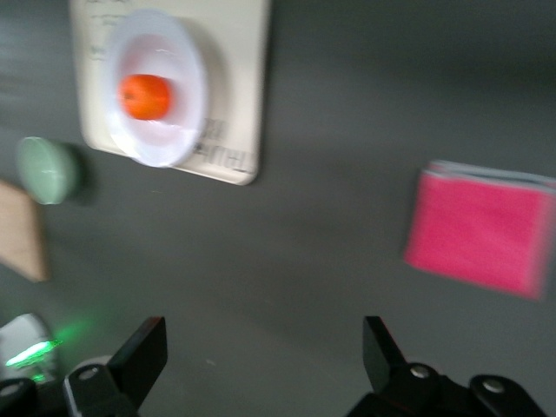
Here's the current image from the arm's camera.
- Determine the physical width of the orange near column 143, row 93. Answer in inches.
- It's about 3.0 in across.
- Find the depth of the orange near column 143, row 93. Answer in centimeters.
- Roughly 47.6 cm from the viewpoint.
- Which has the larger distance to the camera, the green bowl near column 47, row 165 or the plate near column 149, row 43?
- The green bowl lies farther out.
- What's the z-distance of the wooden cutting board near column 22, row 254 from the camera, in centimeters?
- Around 90.1 cm.
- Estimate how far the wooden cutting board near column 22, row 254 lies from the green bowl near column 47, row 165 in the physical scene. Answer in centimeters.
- Just about 35.7 cm.
